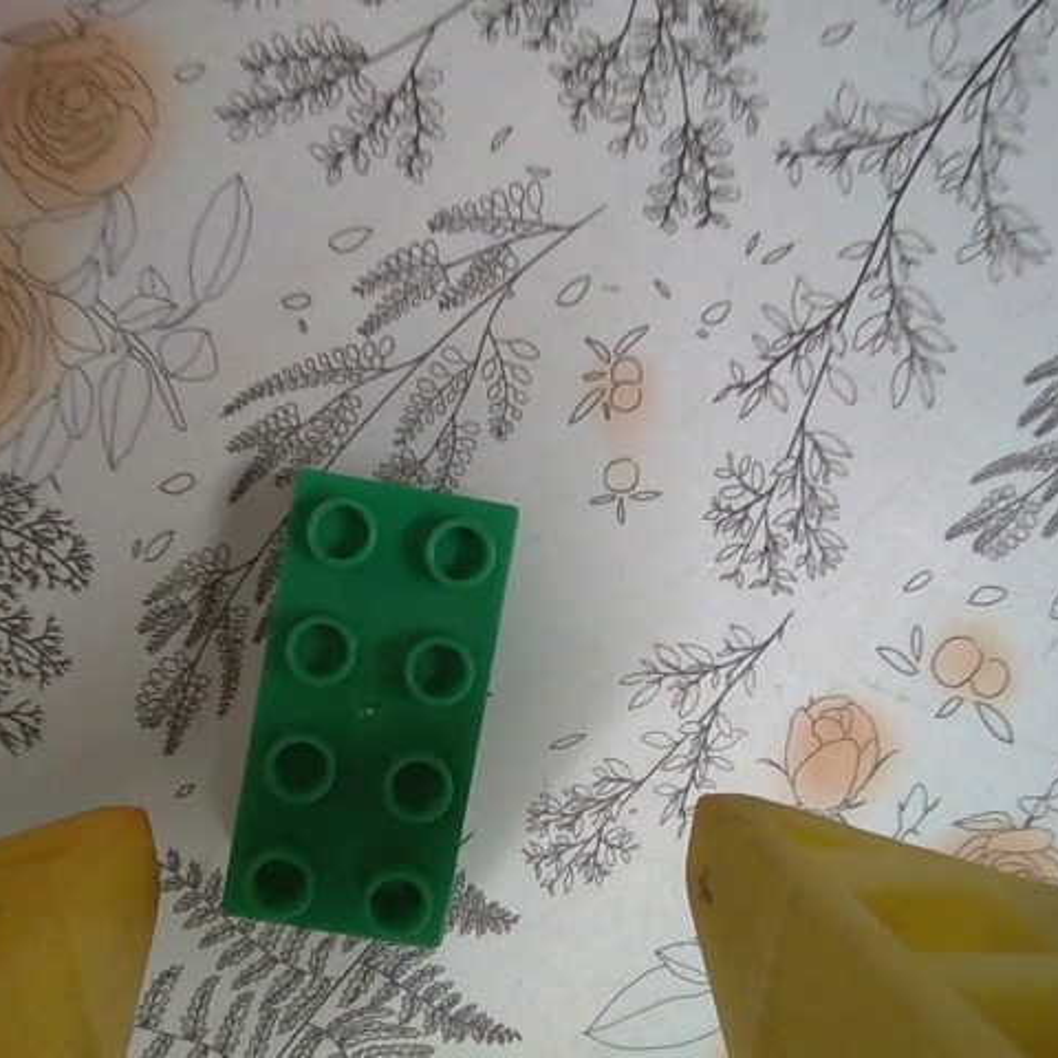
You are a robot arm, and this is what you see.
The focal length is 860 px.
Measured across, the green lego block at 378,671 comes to 3.1 cm.
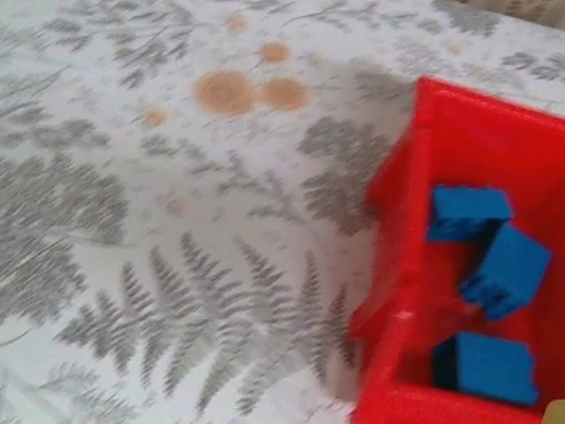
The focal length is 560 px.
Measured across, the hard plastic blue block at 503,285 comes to 3.3 cm.
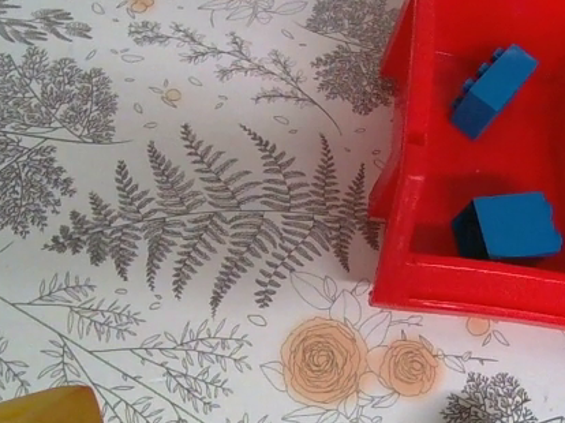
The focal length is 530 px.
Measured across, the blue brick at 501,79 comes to 2.1 cm.
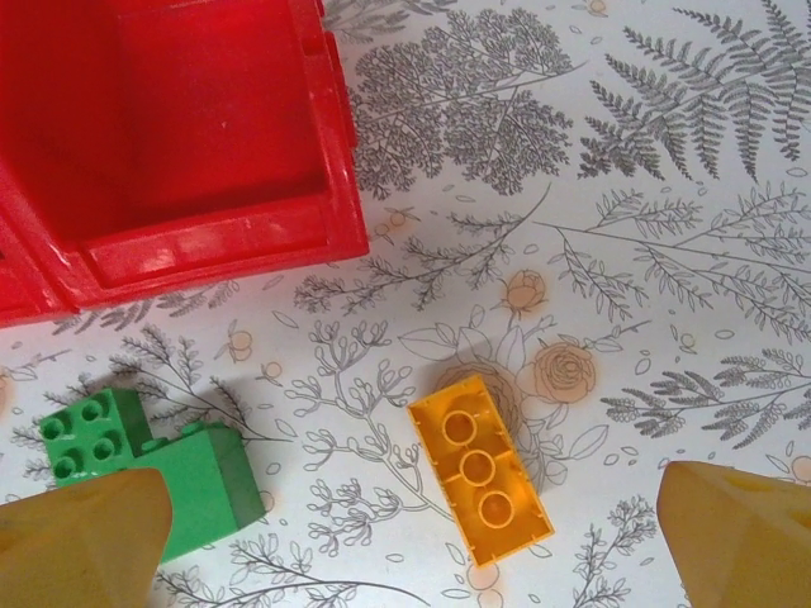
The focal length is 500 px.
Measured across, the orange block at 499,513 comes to 3.1 cm.
